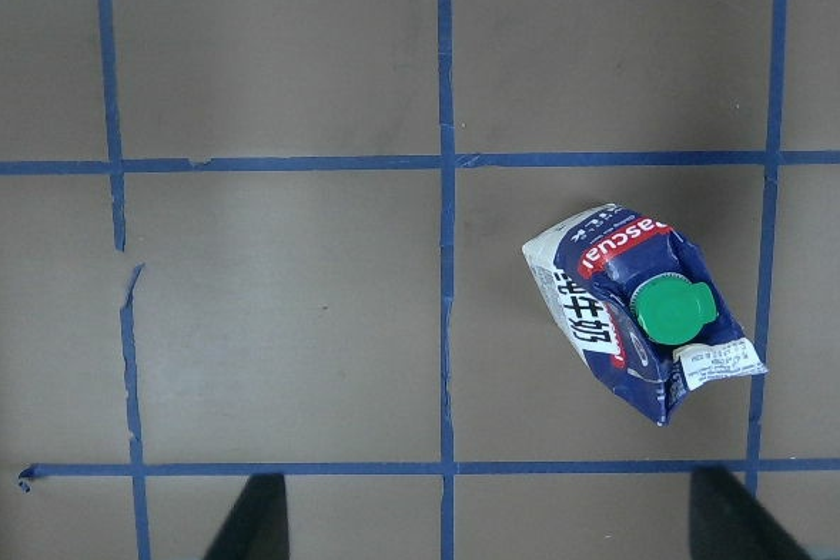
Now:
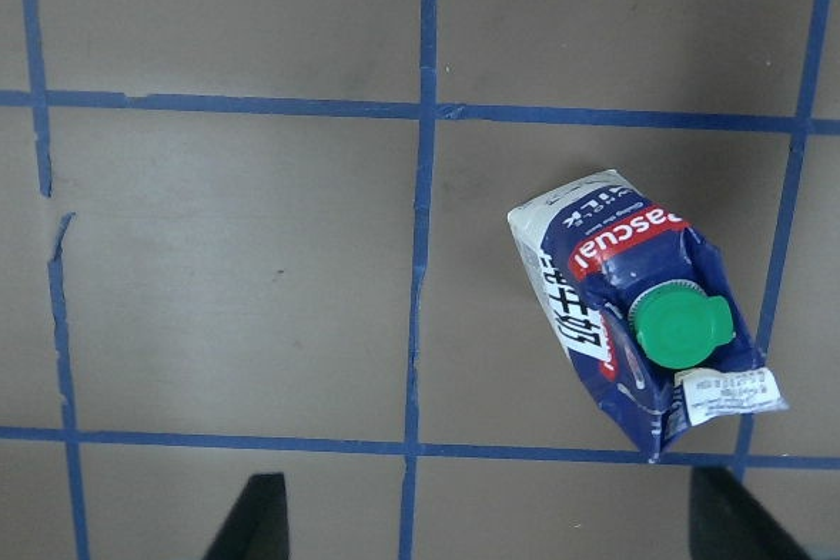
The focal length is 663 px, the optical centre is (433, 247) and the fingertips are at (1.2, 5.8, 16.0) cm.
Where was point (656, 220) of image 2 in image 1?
[646, 227]
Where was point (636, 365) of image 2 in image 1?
[640, 346]
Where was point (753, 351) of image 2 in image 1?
[734, 324]
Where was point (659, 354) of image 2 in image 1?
[658, 333]
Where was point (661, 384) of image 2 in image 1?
[661, 358]
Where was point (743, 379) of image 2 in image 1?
[728, 350]
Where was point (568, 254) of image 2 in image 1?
[576, 261]
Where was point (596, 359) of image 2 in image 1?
[608, 354]
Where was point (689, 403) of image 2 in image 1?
[686, 373]
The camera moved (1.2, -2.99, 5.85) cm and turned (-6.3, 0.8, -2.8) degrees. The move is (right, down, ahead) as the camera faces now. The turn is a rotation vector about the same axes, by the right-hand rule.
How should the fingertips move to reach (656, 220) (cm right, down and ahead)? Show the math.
Match in image 1: (646, 227)
Lens distortion: small
Corrected for the turn = (646, 227) rotated by (6.3, -0.8, 2.8) degrees = (640, 164)
Shift in y = 164 − 220 = -56 px
Pixels from centre = 164 − 247 = -83 px
Depth = (focal length × move down − pixels from centre × move ahead) ÷ shift = (663 × (-2.99) − (-83) × 5.85) ÷ (-56) = (-1982.37 − (-485.55)) ÷ (-56) = -1496.82 ÷ (-56) = 26.7 cm
Right of the camera = (x − centre x) × depth ÷ focal length = (656 − 433) × 26.7 ÷ 663 = 9.0 cm
Down from the camera = (y − centre y) × depth ÷ focal length = (220 − 247) × 26.7 ÷ 663 = -1.1 cm
Offset = (right, down, depth) − fingertips = (9.0, -1.1, 26.7) − (1.2, 5.8, 16.0) = (7.8, -6.9, 10.7) cm
Is that point where the fingertips would close? no
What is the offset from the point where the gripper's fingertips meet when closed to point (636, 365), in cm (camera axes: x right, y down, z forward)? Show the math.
Match in image 1: (640, 346)
Lens distortion: small
Corrected for the turn = (640, 346) rotated by (6.3, -0.8, 2.8) degrees = (624, 282)
Shift in y = 282 − 365 = -83 px
Pixels from centre = 282 − 247 = 35 px
Depth = (focal length × move down − pixels from centre × move ahead) ÷ shift = (663 × (-2.99) − 35 × 5.85) ÷ (-83) = (-1982.37 − 204.75) ÷ (-83) = -2187.12 ÷ (-83) = 26.4 cm
Right of the camera = (x − centre x) × depth ÷ focal length = (636 − 433) × 26.4 ÷ 663 = 8.1 cm
Down from the camera = (y − centre y) × depth ÷ focal length = (365 − 247) × 26.4 ÷ 663 = 4.7 cm
Offset = (right, down, depth) − fingertips = (8.1, 4.7, 26.4) − (1.2, 5.8, 16.0) = (6.9, -1.1, 10.4) cm
Is that point where the fingertips would close? no
